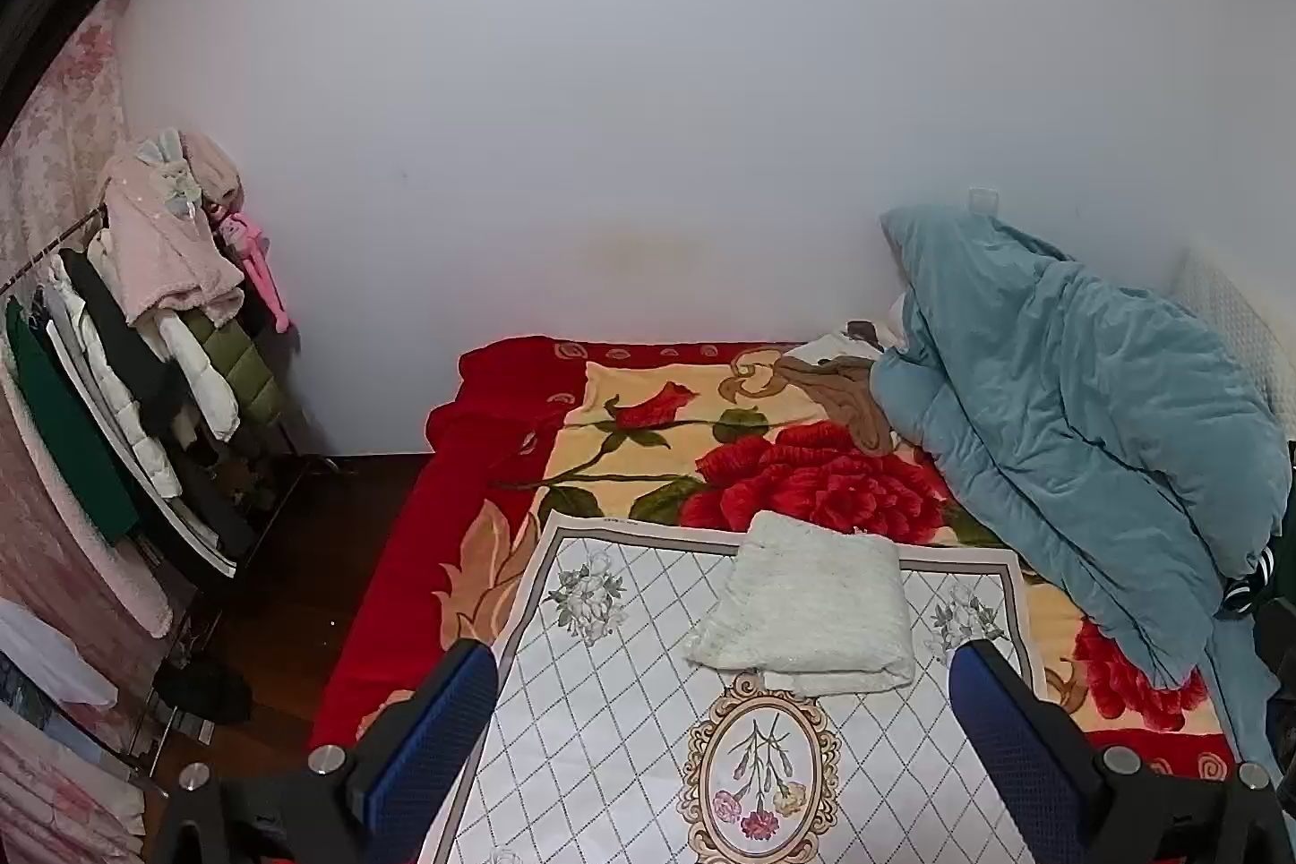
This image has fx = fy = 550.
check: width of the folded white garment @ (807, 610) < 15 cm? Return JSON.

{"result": false}

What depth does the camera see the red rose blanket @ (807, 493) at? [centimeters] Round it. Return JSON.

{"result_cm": 97}

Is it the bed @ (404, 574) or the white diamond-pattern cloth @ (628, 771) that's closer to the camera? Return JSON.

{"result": "white diamond-pattern cloth"}

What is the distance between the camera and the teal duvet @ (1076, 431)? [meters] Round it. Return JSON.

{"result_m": 0.78}

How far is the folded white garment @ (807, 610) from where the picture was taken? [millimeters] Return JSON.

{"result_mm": 787}

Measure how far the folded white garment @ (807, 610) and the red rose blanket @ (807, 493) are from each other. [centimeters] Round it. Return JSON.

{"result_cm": 25}

